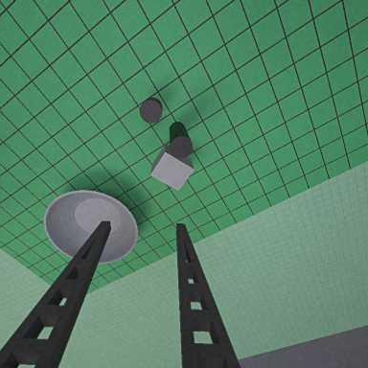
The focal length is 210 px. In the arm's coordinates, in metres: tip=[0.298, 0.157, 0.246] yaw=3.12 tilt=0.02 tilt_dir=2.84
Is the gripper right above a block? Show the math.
Block: at (172, 169)
Spot straight below the gripper: (157, 136)
Offset right in the picture ≈ 0.021 m
Offset up in the picture ≈ -0.030 m
Picture right, in the arm's axes = (cos(yaw), sin(yaw)) = (cos(3.12), sin(3.12)) = (-1.000, 0.022)
Picture up, in the arm's axes = (-sin(yaw), cos(yaw)) = (-0.022, -1.000)
Move = offset right · picture right + offset up · picture up = 0.021 · (-1.000, 0.022) + (-0.030) · (-0.022, -1.000) = (-0.020, 0.030) m
Target = tip + move = (0.298, 0.157) + (-0.020, 0.030) = (0.278, 0.187) m
Distance to move = √((-0.020)² + 0.030²) = 0.036 m
Lined up (within 0.02 m)? 0.036 ≥ 0.02, so no
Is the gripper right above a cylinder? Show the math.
Cylinder: at (179, 141)
Spot straight below the gripper: (157, 136)
Offset right in the picture ≈ 0.024 m
Offset up in the picture ≈ 0.016 m, after correcting for the viewing angle (in raw pixels, the point is below the landing spot)
Picture right, in the arm's axes = (cos(yaw), sin(yaw)) = (cos(3.12), sin(3.12)) = (-1.000, 0.022)
Picture up, in the arm's axes = (-sin(yaw), cos(yaw)) = (-0.022, -1.000)
Move = offset right · picture right + offset up · picture up = 0.024 · (-1.000, 0.022) + 0.016 · (-0.022, -1.000) = (-0.024, -0.015) m
Target = tip + move = (0.298, 0.157) + (-0.024, -0.015) = (0.274, 0.142) m
Distance to move = √((-0.024)² + (-0.015)²) = 0.028 m
Lined up (within 0.02 m)? 0.028 ≥ 0.02, so no
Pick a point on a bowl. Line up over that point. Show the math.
Bowl: at (83, 217)
Spot straight below the gripper: (157, 136)
Offset right in the picture ≈ -0.110 m
Offset up in the picture ≈ -0.129 m
Picture right, in the arm's axes = (cos(yaw), sin(yaw)) = (cos(3.12), sin(3.12)) = (-1.000, 0.022)
Picture up, in the arm's axes = (-sin(yaw), cos(yaw)) = (-0.022, -1.000)
Move = offset right · picture right + offset up · picture up = -0.110 · (-1.000, 0.022) + (-0.129) · (-0.022, -1.000) = (0.113, 0.127) m
Target = tip + move = (0.298, 0.157) + (0.113, 0.127) = (0.411, 0.284) m
Distance to move = √(0.113² + 0.127²) = 0.170 m
Lined up before the move (within 0.02 m)? 0.170 ≥ 0.02, so no
